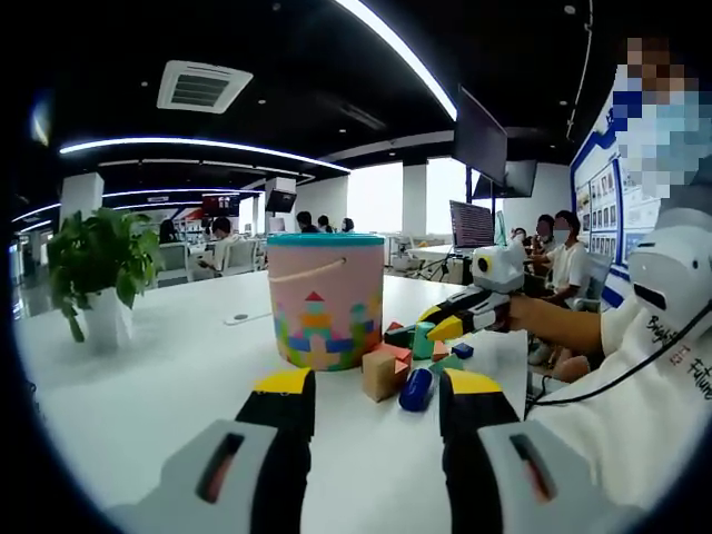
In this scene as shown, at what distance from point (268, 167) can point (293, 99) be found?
3.014 meters

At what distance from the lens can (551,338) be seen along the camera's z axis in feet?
1.038

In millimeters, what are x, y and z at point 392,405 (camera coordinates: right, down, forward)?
(26, 171, 260)

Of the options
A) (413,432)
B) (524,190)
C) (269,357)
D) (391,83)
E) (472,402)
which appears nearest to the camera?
(472,402)

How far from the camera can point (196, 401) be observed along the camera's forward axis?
20.9cm

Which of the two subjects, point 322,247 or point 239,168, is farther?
point 239,168

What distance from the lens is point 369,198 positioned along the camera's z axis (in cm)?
552.2

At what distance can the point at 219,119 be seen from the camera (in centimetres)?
249.5

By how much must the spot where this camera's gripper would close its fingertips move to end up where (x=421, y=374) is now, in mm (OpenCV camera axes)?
(66, 85, 153)

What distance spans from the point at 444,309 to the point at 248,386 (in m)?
0.313

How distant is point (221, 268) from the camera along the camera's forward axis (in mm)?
2199

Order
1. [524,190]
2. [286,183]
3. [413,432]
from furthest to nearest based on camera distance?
[286,183], [524,190], [413,432]

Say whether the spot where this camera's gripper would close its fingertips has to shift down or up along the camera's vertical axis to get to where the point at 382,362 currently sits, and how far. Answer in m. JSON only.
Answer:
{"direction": "down", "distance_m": 0.058}

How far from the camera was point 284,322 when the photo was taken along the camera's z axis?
0.333 metres

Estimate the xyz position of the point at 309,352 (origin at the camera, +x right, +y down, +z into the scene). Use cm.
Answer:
(-9.3, 12.2, 32.6)

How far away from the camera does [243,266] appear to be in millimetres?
2474

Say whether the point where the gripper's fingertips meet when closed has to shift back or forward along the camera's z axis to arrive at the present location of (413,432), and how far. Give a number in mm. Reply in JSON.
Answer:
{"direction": "forward", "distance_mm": 88}

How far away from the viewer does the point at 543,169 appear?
10.796 ft

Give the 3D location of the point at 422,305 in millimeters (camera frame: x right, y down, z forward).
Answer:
(143, 100, 652)

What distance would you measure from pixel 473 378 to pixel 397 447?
0.164 meters

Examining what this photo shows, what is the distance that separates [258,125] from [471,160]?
377.8cm

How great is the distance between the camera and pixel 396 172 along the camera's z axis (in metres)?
5.077

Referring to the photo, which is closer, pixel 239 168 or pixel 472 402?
pixel 472 402

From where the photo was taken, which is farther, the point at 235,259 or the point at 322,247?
the point at 235,259

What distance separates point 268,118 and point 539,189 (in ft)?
16.260

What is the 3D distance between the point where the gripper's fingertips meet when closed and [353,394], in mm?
197

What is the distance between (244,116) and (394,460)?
161.51 inches
